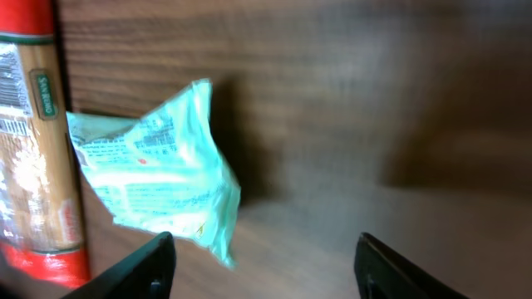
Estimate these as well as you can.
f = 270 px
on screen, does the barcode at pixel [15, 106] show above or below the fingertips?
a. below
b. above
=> b.
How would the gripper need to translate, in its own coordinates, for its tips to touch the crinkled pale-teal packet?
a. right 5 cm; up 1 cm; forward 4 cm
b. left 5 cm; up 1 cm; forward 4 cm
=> b.
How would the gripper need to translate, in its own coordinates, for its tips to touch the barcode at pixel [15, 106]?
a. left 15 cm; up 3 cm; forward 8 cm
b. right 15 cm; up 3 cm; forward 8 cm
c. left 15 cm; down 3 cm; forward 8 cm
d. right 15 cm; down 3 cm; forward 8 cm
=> a.
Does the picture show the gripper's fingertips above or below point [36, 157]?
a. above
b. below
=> b.
